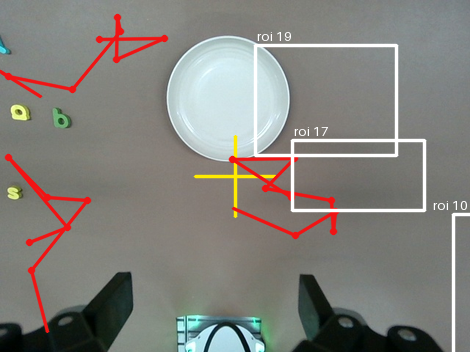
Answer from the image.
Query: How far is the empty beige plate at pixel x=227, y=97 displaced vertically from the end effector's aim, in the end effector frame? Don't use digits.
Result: up fifteen centimetres
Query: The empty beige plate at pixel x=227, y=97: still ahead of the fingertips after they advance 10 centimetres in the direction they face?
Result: yes
